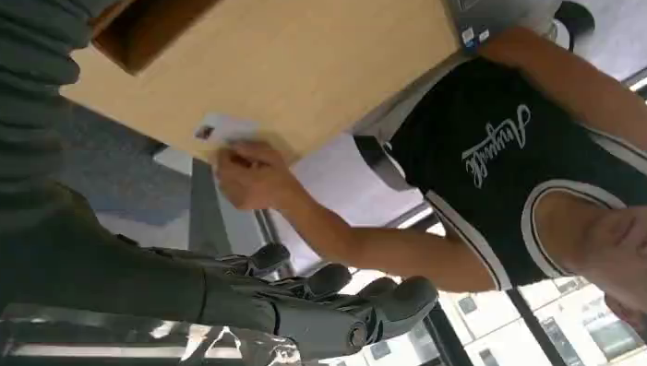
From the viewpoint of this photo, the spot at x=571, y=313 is 2.9 meters away.
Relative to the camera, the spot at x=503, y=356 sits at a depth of 3.1 meters.
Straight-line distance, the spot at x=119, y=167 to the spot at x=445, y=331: 2.7 meters.
